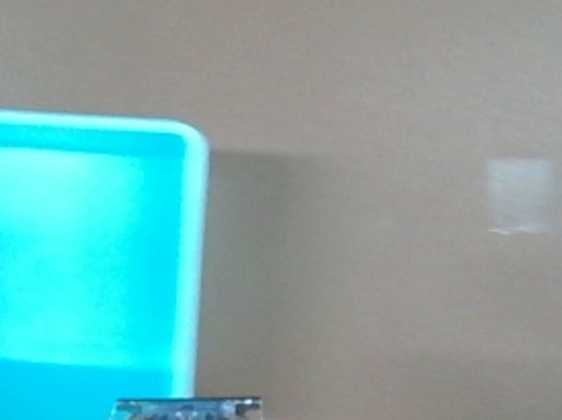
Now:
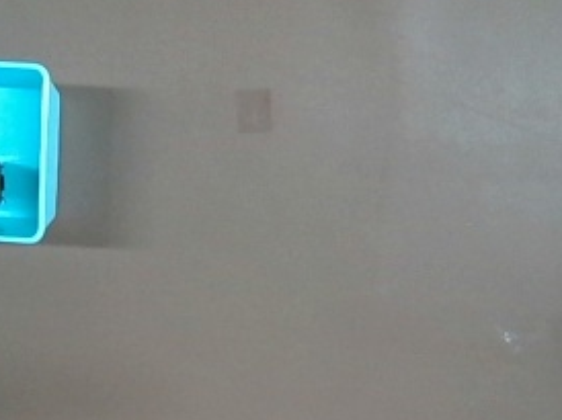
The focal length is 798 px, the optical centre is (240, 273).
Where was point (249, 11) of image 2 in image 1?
[515, 28]
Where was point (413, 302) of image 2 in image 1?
out of view
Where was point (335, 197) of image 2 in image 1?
out of view
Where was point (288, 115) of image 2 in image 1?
out of view
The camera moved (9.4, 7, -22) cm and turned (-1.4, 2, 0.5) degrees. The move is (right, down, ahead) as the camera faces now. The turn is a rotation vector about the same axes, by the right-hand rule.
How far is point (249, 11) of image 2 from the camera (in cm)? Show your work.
Same point in image 1: (515, 28)
Lens distortion: small
With the camera's turn undone = (515, 28) rotated by (1.4, -2, -0.5) degrees = (484, 7)
Parallax in x = 484 - 249 = 235 px
Pixels from centre = 484 - 240 = 244 px
Depth = (focal length * move right - pixels from centre * move ahead) / parallax = (798 * 9.4 - 244 * (-22)) / 235 = (7501.2 - (-5368)) / 235 = 12869.2 / 235 = 54.8 cm
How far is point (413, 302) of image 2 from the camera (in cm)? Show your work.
Same point in image 1: out of view, so can't triangulate
Depth: about 57.5 cm
